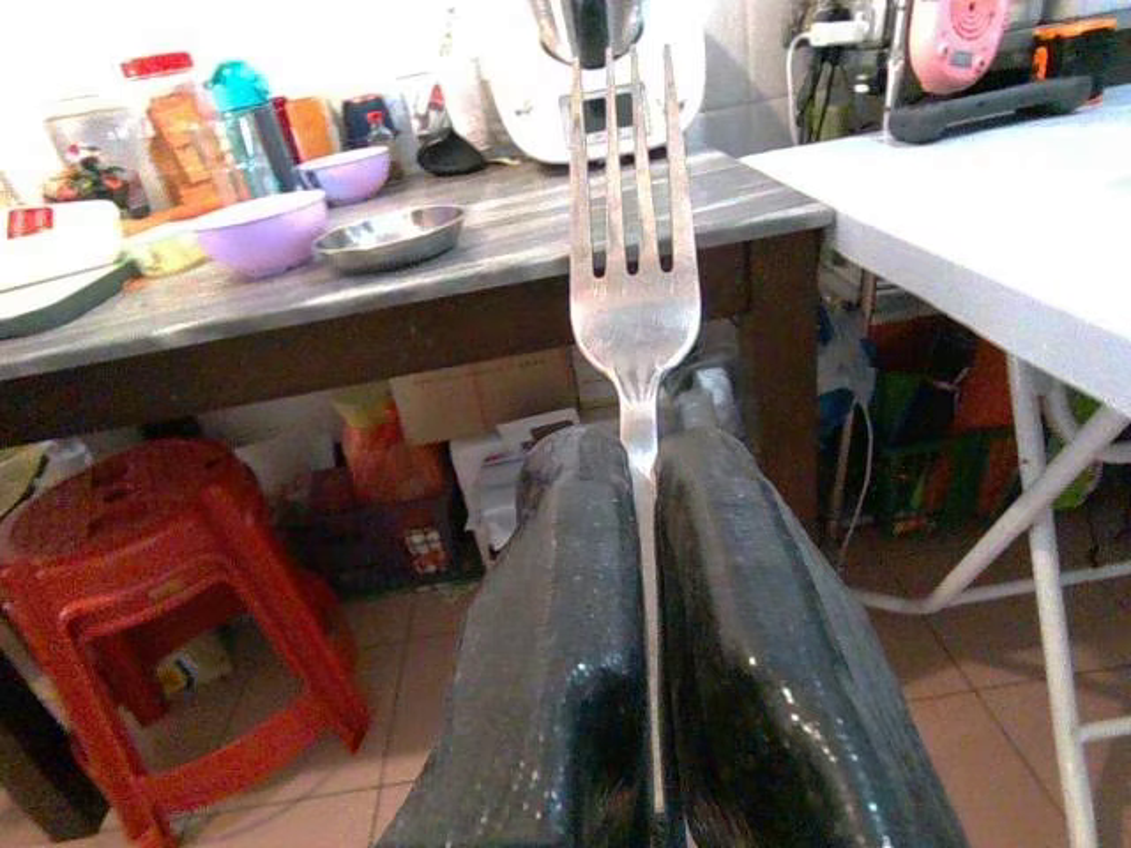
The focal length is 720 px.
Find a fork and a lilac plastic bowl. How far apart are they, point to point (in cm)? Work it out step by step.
Fork: at (633, 318), depth ≈ 12.2 cm
Lilac plastic bowl: at (260, 237), depth ≈ 69.8 cm
Difference in the image plane ≈ 34.4 cm
Depth difference = 69.8 - 12.2 = 57.6 cm
Straight-line distance = √(difference in the image plane² + depth difference²) = √(34.4² + 57.6²) = 67.1 cm
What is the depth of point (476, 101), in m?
1.139
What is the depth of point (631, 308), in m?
0.123
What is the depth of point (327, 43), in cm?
115.3
